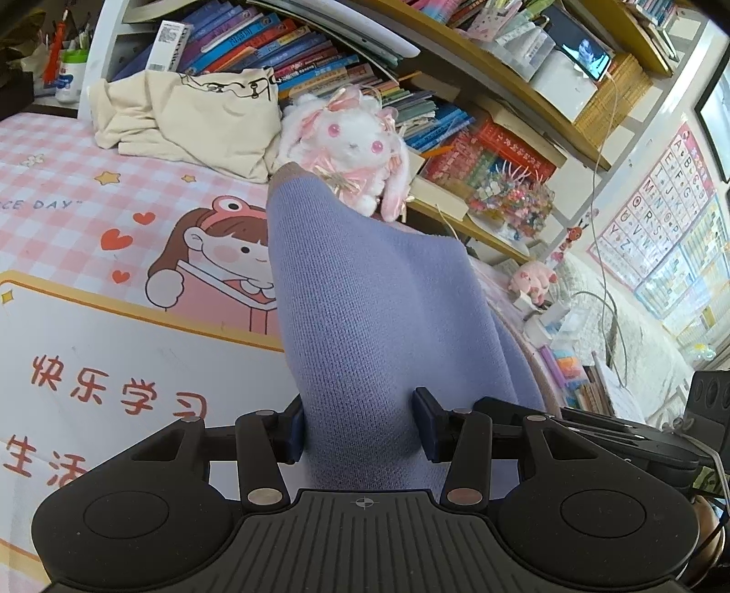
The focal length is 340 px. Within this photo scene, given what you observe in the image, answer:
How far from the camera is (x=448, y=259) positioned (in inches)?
8.32

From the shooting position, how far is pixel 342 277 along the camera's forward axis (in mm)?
138

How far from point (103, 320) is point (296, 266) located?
0.603 ft

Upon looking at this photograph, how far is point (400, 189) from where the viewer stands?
0.482 metres

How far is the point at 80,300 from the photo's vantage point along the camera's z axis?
0.654ft

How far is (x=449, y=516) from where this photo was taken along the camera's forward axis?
0.054m

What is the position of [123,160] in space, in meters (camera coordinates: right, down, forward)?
(-0.322, -0.205, 0.334)

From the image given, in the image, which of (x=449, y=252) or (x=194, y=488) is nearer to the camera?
(x=194, y=488)

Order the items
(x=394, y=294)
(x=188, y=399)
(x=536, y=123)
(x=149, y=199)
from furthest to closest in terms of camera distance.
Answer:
(x=536, y=123), (x=149, y=199), (x=188, y=399), (x=394, y=294)

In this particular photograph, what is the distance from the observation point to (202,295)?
270mm

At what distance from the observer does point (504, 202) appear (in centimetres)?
61.8

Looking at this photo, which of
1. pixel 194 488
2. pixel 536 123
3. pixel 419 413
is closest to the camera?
pixel 194 488

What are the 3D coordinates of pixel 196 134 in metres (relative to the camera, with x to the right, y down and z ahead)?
(-0.239, -0.254, 0.390)

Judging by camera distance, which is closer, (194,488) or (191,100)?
(194,488)

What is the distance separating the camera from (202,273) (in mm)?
285

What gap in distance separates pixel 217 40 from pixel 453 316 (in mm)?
569

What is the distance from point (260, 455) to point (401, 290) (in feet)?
0.356

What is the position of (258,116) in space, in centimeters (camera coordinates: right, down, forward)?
(-15.9, -29.3, 42.3)

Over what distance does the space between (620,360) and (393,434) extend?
1.326m

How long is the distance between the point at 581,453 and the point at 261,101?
0.557 m

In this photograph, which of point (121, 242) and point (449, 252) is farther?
point (121, 242)

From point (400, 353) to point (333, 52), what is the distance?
526 mm

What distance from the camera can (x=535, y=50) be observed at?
360 millimetres
